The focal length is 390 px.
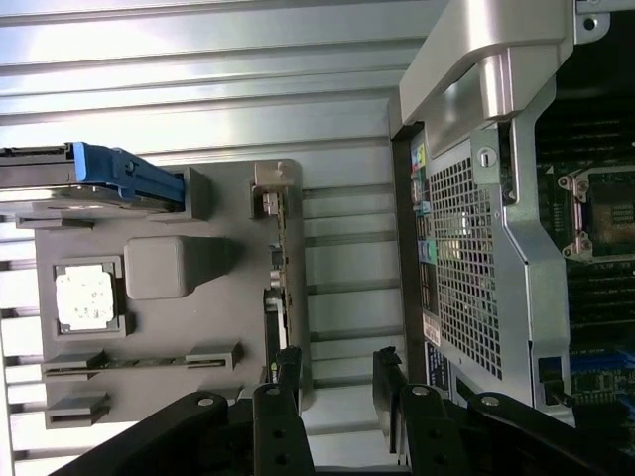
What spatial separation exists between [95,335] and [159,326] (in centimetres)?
4.7

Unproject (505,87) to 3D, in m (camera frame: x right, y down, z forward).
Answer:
(0.078, -0.064, 0.160)

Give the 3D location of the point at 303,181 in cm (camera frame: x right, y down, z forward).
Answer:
(-1.1, -5.0, 32.4)

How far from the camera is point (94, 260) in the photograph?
0.302 metres

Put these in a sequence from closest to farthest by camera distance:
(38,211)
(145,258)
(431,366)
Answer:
(145,258) → (38,211) → (431,366)

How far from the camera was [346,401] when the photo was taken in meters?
0.327

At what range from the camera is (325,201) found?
325 mm

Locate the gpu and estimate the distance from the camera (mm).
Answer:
(281, 289), 246 mm

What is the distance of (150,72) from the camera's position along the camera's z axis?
322mm

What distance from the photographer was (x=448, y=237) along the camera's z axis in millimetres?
241

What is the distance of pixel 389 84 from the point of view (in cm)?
32.3

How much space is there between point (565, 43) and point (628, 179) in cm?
21.1

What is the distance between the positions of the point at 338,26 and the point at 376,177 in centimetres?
12.9

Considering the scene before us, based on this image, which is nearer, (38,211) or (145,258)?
(145,258)

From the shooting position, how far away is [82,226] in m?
0.300

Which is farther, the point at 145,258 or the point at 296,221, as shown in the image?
the point at 296,221

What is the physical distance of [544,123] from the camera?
302mm

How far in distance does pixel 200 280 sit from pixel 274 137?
158 millimetres
